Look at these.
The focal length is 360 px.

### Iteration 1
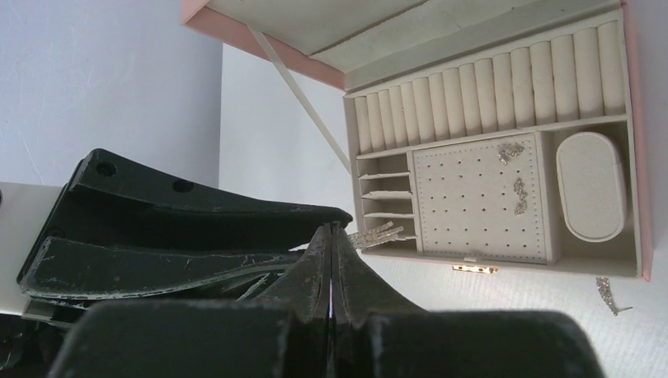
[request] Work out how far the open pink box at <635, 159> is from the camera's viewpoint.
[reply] 21.1cm.
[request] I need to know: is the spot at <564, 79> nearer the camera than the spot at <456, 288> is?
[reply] Yes.
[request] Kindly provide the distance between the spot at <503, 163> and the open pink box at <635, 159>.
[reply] 7.9cm.
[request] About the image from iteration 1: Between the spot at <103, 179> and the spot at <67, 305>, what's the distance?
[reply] 5.3cm.

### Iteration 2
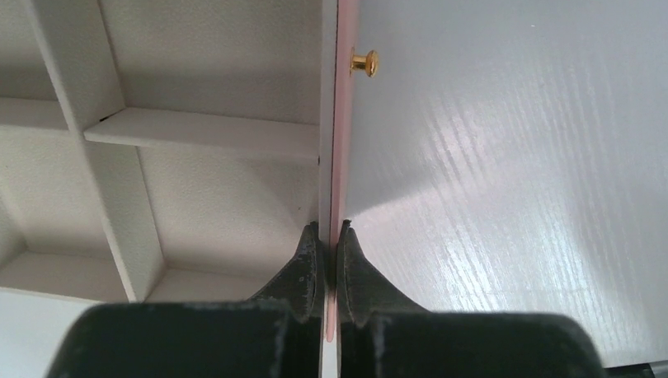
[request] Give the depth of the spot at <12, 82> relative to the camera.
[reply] 13.8cm.
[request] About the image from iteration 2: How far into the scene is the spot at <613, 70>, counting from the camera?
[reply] 11.5cm.
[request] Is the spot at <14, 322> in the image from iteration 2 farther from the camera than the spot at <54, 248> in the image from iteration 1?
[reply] Yes.
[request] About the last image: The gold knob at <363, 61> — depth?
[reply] 10.6cm.
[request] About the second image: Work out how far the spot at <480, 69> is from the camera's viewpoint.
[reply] 12.1cm.
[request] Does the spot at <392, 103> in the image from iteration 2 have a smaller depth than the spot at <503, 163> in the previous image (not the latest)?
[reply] Yes.
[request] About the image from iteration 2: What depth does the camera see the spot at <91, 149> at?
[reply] 12.1cm.
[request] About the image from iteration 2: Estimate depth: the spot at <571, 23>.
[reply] 11.0cm.
